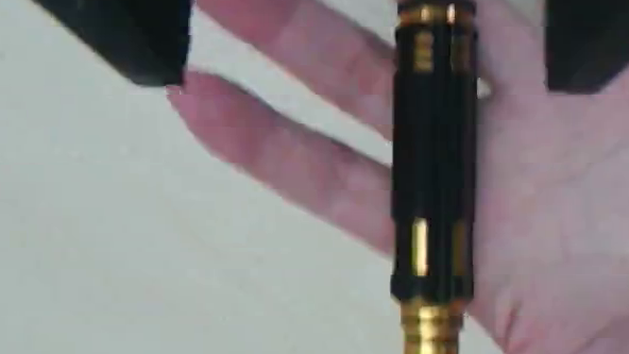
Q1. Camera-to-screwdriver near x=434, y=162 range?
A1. Around 7.4 inches

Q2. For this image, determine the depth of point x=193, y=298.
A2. Around 15.3 inches

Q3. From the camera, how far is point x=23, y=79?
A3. Around 14.8 inches

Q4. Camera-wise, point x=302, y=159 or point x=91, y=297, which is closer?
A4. Point x=302, y=159

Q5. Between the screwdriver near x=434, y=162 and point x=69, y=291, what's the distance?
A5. Around 9.9 inches

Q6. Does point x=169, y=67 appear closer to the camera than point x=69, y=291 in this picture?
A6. Yes

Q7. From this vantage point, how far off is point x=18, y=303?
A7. Around 16.1 inches

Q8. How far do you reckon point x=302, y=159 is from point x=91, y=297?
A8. Around 8.6 inches

